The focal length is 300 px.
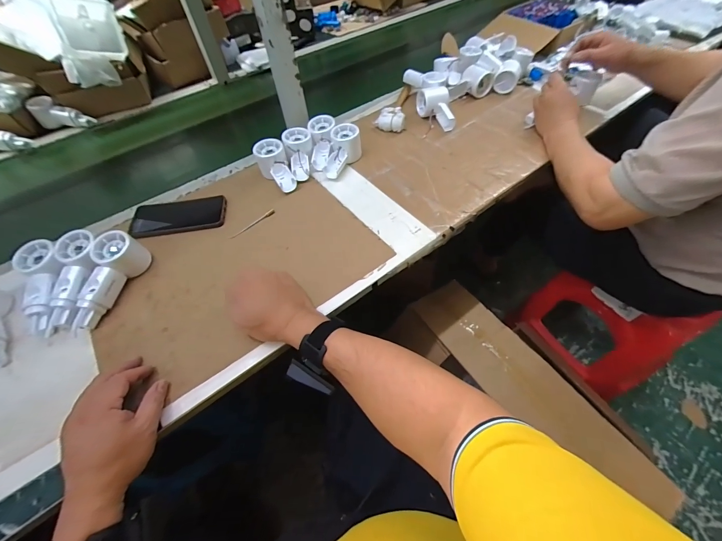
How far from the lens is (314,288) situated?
572 mm

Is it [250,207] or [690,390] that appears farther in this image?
[690,390]

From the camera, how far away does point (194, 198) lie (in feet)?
2.051

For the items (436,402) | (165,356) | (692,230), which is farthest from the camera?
(692,230)

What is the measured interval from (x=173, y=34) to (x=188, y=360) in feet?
3.060

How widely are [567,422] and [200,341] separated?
64.9cm

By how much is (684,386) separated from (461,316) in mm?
948

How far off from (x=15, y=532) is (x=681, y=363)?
1.710 m

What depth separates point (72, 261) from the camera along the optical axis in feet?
1.548

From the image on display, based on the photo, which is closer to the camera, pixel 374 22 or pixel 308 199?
pixel 308 199

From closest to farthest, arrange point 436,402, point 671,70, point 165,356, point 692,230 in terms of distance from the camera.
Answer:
1. point 436,402
2. point 165,356
3. point 692,230
4. point 671,70

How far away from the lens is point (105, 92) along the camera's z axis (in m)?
0.816

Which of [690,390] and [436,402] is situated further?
[690,390]

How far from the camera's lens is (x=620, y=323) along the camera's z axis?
2.510ft

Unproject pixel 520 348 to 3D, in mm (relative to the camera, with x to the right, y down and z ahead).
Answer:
(364, 178, 693)

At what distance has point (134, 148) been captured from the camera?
3.220 feet

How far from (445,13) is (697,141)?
56.38 inches

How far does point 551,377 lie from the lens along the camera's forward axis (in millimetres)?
630

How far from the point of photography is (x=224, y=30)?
908 millimetres

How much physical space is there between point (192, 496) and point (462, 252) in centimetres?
124.8

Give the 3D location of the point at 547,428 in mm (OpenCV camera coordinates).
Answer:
(346, 292, 563)

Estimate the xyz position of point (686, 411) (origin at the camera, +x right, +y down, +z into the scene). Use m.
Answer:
(1.074, 0.465, 1.003)

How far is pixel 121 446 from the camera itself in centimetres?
32.3
